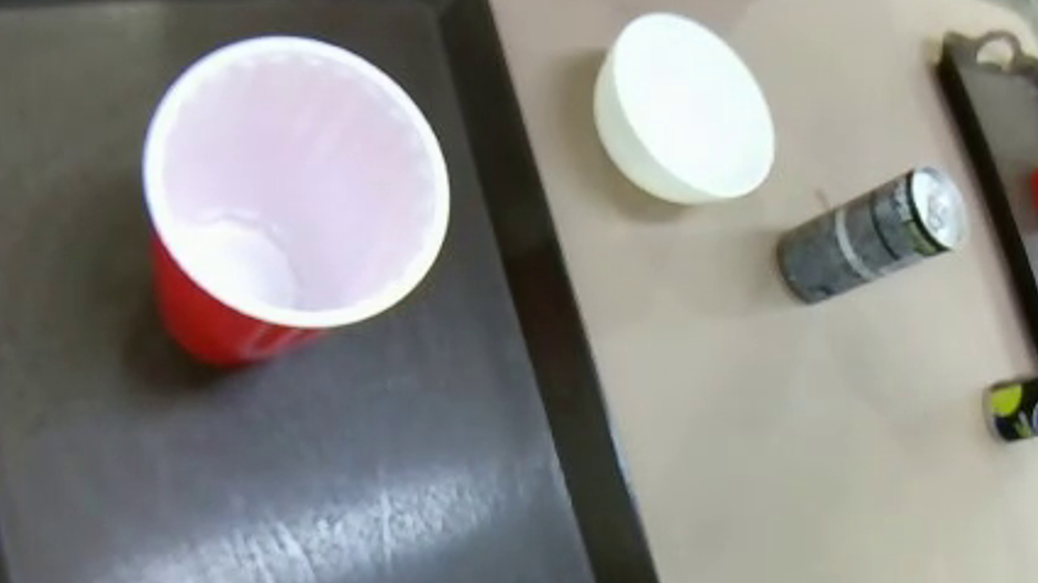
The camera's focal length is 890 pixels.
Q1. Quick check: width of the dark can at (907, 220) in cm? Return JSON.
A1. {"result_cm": 4.9}

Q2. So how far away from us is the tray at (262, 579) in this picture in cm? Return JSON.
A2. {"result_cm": 33.5}

